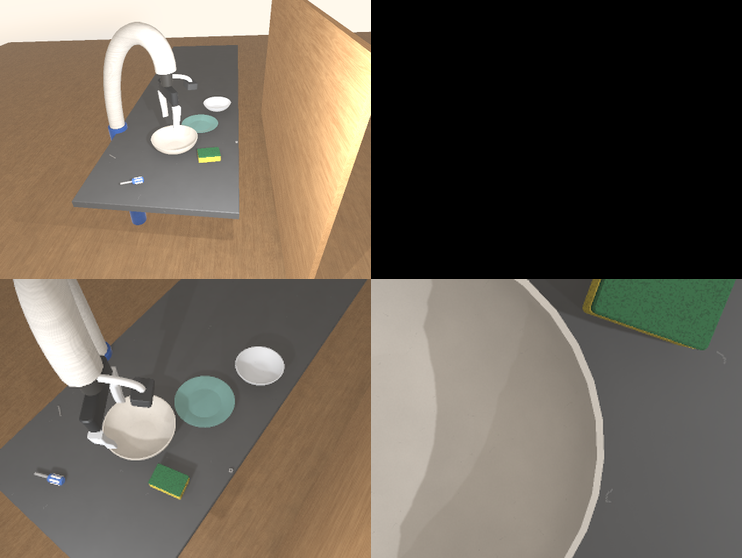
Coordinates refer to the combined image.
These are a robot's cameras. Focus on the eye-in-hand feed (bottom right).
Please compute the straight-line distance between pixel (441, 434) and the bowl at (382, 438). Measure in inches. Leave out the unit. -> 1.2
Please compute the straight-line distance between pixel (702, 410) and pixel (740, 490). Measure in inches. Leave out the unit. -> 1.9
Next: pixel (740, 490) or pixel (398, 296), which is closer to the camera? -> pixel (398, 296)
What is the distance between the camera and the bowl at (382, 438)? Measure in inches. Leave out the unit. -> 10.5
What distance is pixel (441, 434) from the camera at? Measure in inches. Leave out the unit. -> 10.6
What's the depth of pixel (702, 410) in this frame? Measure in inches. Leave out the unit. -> 11.2
